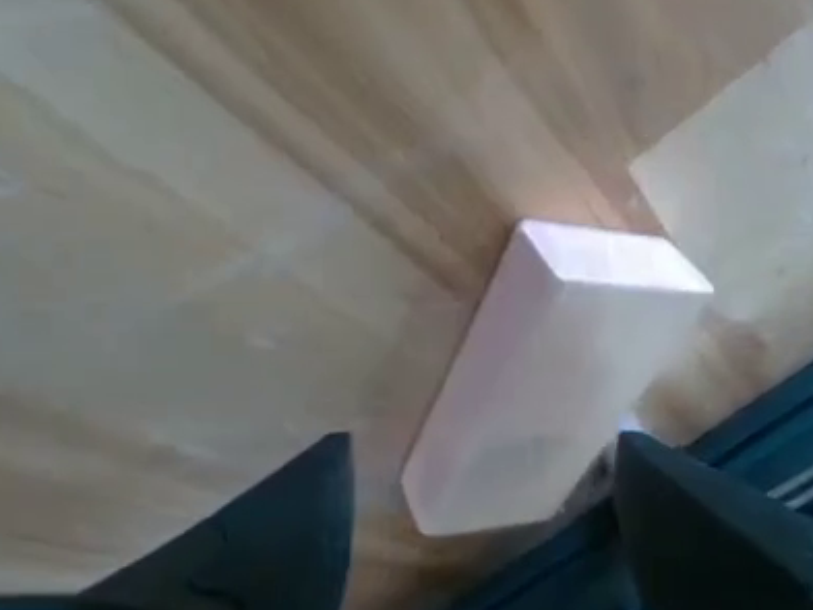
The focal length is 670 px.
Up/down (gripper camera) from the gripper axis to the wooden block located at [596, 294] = up
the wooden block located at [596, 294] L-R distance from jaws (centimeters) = right 1.5
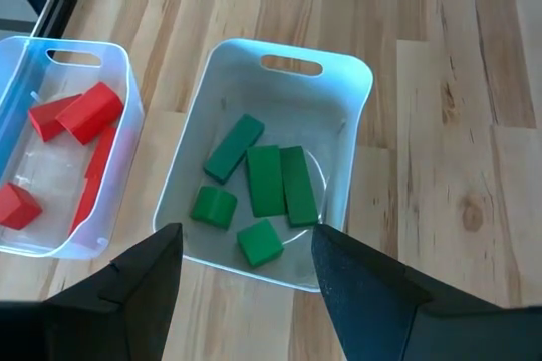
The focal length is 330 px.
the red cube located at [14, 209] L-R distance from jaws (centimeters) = left 20.2
